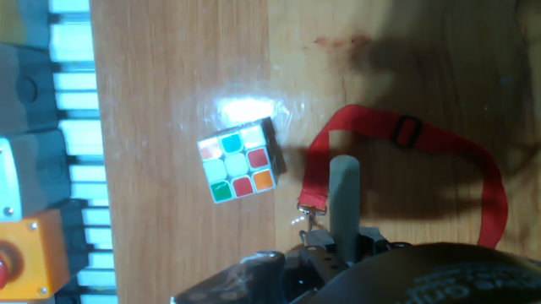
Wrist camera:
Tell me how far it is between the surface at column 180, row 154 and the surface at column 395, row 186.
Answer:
21cm
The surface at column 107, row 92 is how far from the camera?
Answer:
36cm
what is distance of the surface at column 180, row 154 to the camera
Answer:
37cm
